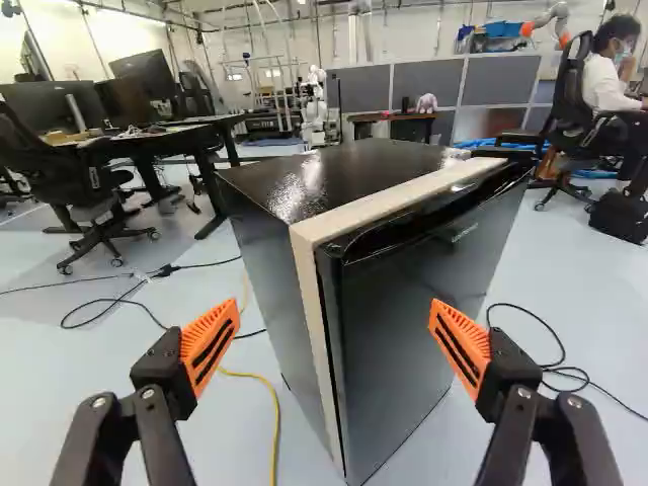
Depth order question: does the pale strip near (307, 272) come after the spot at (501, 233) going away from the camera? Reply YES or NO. NO.
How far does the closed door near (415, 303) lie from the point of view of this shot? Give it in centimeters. 36.5 centimeters.
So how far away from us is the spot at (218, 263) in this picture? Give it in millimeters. 1598 millimeters.
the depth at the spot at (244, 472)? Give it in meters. 0.686 meters.
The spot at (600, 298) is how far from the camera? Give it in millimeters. 1193 millimeters.
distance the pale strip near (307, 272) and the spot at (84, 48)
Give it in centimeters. 671.5 centimeters.
